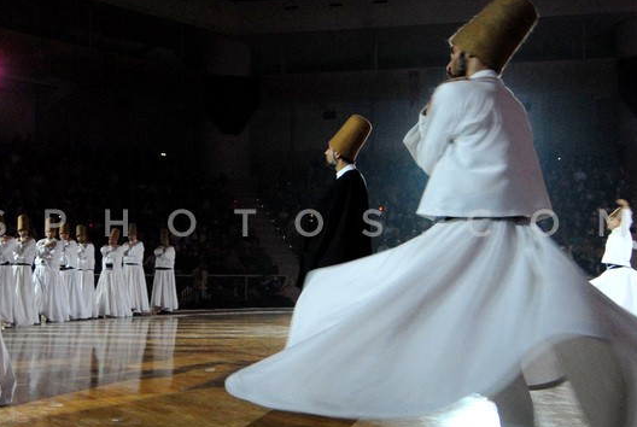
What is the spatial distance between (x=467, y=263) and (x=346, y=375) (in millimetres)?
480

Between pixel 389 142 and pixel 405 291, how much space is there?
24.1m

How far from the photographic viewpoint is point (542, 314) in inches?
79.9

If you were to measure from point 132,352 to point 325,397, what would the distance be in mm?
5748

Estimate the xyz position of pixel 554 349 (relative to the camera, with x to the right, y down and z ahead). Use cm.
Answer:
(65, 38, 221)

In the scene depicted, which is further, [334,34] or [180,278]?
[334,34]

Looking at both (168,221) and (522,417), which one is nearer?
(522,417)

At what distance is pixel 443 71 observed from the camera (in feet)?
79.5

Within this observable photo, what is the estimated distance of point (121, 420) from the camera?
3974 millimetres

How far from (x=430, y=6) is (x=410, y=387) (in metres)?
21.4

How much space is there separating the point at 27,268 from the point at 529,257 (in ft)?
34.6

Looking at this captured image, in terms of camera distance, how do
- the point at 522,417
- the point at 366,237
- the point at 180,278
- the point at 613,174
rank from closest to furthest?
the point at 522,417
the point at 366,237
the point at 180,278
the point at 613,174

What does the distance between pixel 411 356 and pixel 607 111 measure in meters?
24.5

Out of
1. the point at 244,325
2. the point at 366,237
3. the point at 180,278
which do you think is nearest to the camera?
the point at 366,237

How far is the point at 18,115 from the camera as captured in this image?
20938 mm

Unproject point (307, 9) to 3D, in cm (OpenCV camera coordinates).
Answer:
(-36, -600, 2263)

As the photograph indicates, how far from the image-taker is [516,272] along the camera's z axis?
86.0 inches

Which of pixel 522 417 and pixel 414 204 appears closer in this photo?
pixel 522 417

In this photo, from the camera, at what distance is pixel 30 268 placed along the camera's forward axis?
37.5 feet

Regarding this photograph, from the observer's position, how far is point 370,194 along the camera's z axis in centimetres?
2246

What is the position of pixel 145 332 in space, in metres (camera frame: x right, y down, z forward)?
(-2.35, 1.61, 10.21)

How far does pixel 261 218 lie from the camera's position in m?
22.5

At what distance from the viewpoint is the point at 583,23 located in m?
23.0
